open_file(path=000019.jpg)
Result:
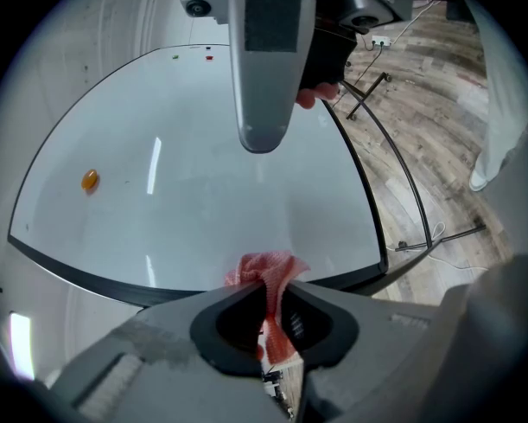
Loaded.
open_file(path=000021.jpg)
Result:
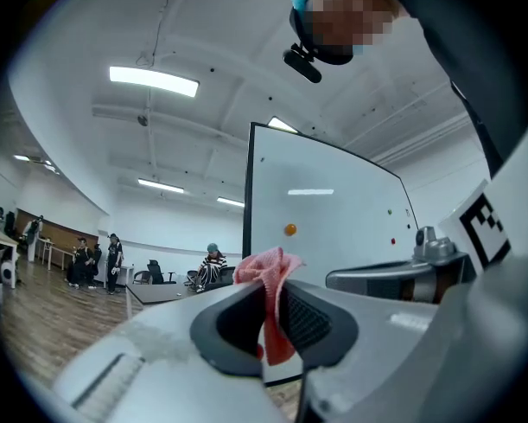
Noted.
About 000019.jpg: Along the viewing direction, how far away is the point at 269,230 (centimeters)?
about 13.6 cm

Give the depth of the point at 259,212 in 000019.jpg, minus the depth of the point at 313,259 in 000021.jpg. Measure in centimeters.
-20.1 cm

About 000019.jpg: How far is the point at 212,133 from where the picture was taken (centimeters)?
about 16.2 cm

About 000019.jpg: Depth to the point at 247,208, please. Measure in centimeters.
about 13.9 cm

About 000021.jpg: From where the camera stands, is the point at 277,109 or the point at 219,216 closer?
the point at 277,109

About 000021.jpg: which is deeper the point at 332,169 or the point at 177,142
the point at 177,142

